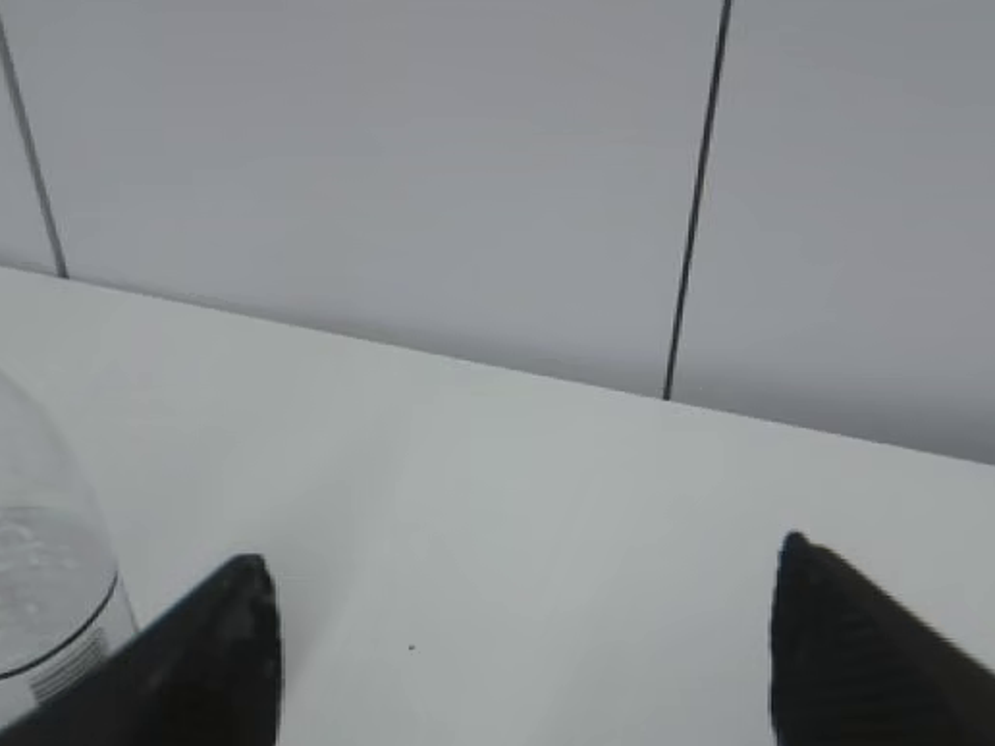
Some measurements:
Robot, how far are your fingertips from the bottle @ (20, 592)?
17.2cm.
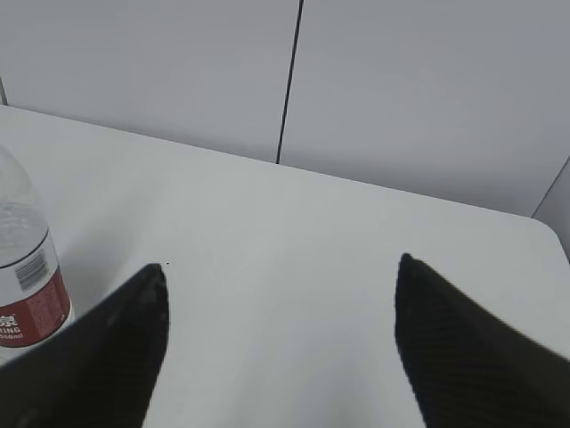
Robot, how far are your fingertips from the bottle @ (36, 308)?
27.4cm.
